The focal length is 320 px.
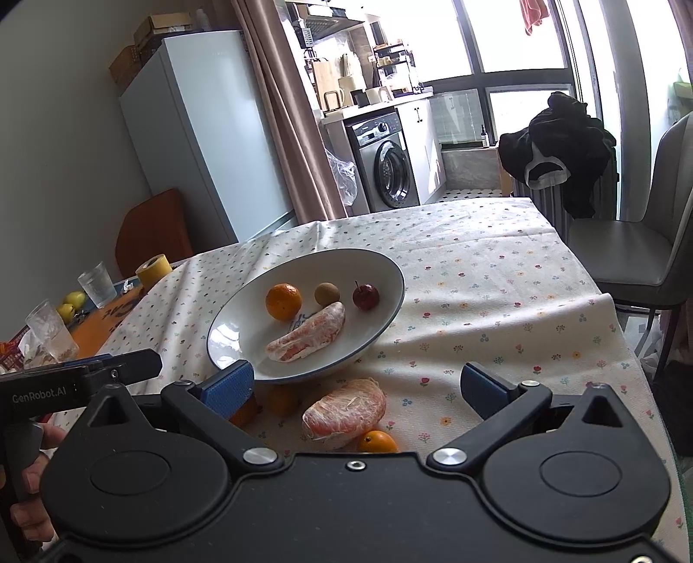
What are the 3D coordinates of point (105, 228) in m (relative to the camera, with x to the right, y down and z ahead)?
(-1.091, -0.254, 1.076)

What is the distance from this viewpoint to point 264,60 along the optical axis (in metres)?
1.033

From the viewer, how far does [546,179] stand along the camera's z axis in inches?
37.19

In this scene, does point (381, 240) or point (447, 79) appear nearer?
point (381, 240)

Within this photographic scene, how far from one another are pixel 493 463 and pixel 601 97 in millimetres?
1929

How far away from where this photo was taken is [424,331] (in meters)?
0.279

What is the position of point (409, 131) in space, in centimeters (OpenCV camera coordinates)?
(37.4, -109.0, 206.8)

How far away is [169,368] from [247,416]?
0.529 ft

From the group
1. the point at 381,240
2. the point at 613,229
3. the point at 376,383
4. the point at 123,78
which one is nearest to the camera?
the point at 376,383

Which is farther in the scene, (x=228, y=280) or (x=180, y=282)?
(x=180, y=282)

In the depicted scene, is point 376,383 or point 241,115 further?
point 241,115

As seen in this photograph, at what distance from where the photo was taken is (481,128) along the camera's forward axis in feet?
7.658

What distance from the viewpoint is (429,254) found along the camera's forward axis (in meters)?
0.392

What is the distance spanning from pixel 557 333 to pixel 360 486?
0.233m

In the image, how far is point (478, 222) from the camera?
433 millimetres

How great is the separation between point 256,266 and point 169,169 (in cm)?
94.1

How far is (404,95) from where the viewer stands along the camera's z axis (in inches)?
84.68

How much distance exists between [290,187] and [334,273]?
1.014 meters

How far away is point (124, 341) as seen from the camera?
423 mm

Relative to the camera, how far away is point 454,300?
0.991 ft

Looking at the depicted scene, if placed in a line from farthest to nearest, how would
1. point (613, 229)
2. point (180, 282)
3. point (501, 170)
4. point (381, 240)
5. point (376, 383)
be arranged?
point (501, 170)
point (613, 229)
point (180, 282)
point (381, 240)
point (376, 383)

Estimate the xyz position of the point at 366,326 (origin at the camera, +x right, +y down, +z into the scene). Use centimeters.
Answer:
(1.0, 3.7, 29.9)

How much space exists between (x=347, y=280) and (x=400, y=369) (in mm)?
138
